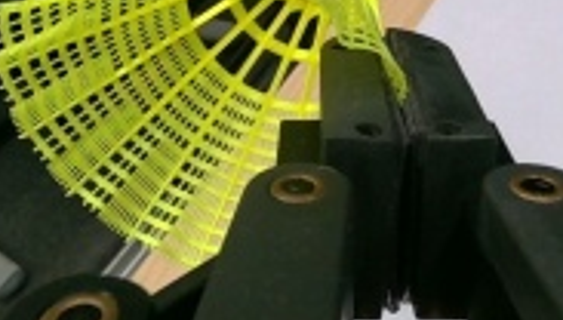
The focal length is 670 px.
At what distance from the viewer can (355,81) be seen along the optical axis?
0.10m

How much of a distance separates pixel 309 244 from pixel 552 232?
0.080 ft

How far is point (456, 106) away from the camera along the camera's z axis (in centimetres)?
8.9

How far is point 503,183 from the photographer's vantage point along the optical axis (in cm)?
7.5

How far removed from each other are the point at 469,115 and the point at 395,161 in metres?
0.01

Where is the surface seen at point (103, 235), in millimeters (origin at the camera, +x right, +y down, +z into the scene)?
(-371, 154, 1463)

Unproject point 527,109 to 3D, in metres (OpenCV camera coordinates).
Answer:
(0.164, -0.034, 0.431)

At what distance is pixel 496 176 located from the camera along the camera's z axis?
0.08m

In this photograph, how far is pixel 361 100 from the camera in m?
0.09

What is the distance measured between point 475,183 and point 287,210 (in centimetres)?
2.5

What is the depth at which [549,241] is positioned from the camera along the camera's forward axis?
0.07 meters

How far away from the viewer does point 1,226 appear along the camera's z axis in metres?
1.59

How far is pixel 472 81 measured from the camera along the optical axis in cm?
46.3

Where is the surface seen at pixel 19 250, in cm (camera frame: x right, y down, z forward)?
(-56.0, 19.1, 151.9)

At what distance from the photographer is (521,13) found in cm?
48.7
